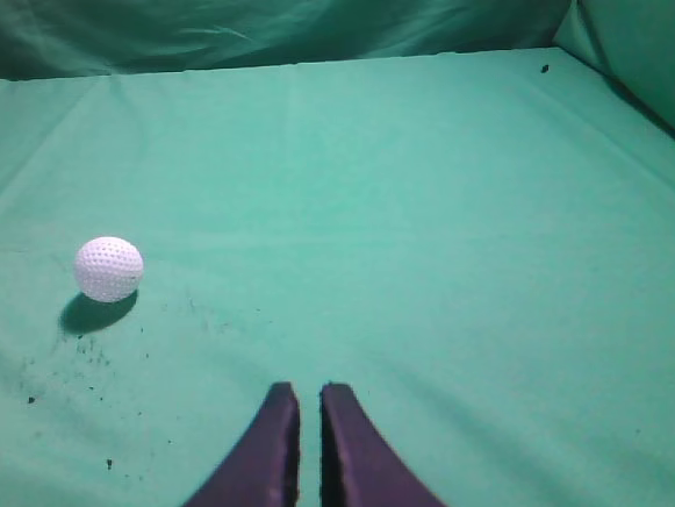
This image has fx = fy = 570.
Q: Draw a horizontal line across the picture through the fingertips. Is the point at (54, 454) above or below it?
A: below
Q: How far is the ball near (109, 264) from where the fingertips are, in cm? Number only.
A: 24.5
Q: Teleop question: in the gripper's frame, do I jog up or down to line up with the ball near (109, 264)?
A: down
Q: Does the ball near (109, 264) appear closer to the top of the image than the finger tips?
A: yes
